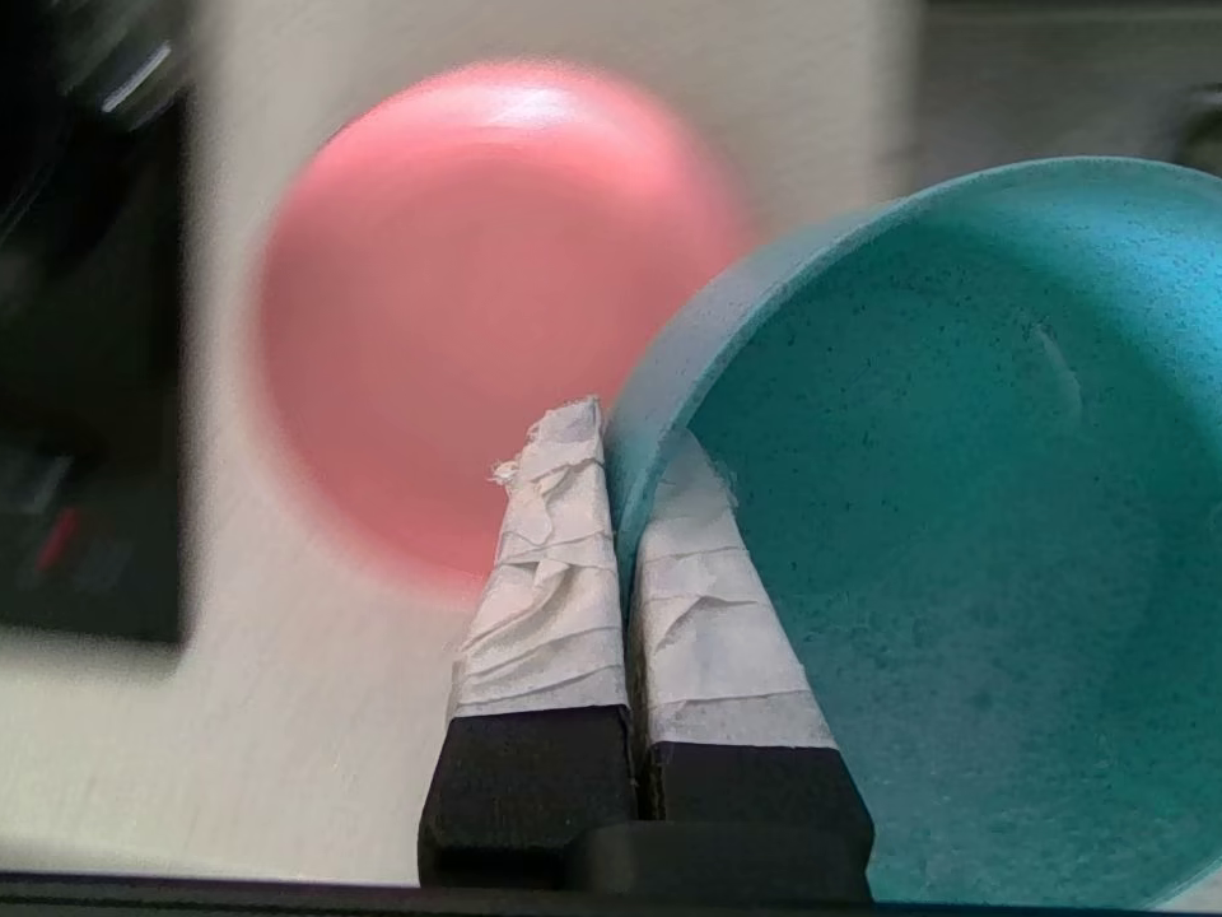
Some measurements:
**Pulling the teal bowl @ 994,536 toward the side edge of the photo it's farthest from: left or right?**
left

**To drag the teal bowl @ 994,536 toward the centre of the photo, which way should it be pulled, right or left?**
left

